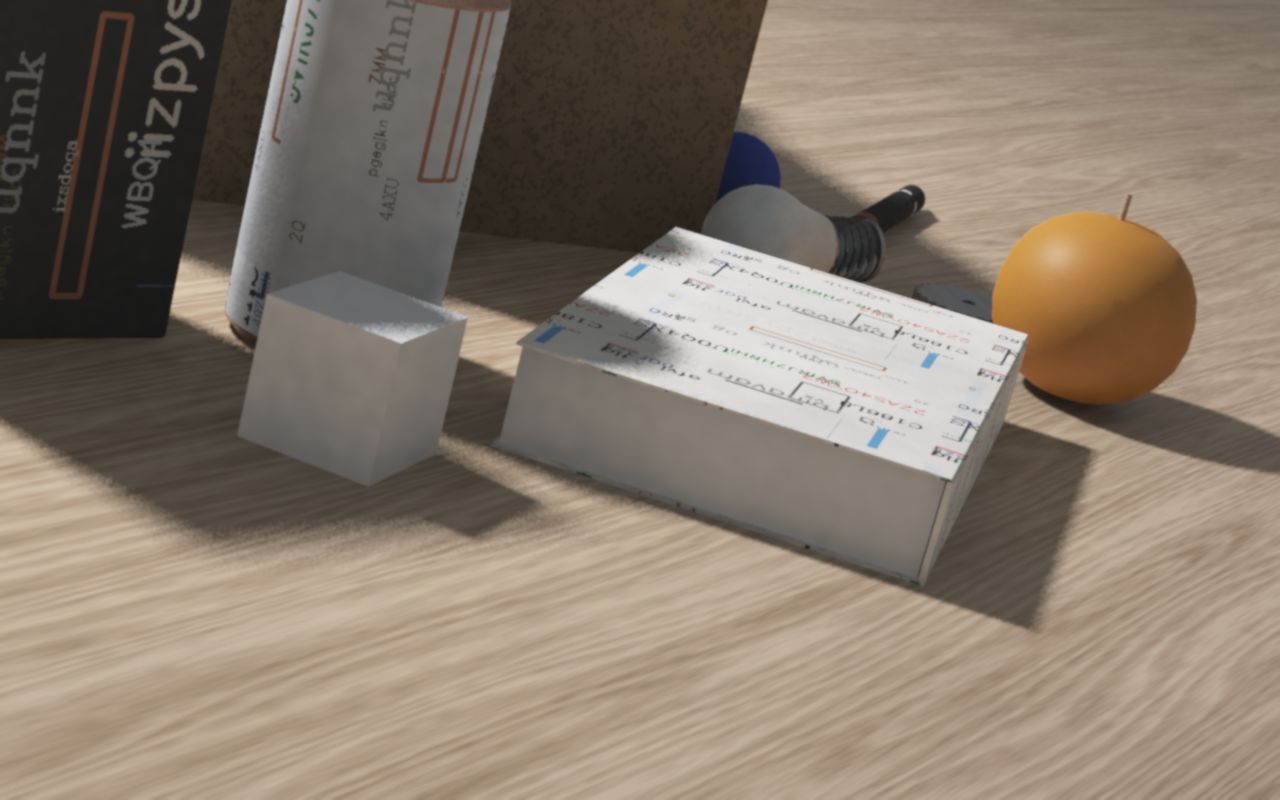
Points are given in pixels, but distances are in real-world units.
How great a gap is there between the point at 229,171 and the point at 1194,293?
1.169ft

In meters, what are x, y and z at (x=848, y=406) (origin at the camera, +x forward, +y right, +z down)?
(0.769, 0.062, 0.002)

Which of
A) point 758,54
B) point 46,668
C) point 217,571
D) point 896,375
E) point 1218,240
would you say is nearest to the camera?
point 46,668

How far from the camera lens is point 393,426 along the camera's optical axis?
0.70 meters

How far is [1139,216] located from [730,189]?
35.2 cm

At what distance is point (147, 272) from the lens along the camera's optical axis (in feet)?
2.51

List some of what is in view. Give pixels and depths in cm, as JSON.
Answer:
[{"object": "marker", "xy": [895, 207], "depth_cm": 116.1}, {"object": "block", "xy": [351, 376], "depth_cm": 69.7}]

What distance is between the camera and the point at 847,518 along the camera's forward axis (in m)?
0.74

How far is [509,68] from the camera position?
37.98 inches

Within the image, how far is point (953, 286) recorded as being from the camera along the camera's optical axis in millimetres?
1060

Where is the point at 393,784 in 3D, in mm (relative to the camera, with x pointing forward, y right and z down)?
(541, -52, 81)

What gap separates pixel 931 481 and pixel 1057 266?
0.23 meters

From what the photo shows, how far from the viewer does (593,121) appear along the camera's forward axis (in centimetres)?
98.8

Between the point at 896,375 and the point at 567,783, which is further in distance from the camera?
the point at 896,375

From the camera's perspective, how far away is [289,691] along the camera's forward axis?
57.1 cm

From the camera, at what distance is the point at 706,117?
100.8cm

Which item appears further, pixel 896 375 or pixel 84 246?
pixel 896 375

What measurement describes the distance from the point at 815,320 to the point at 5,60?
0.28 metres
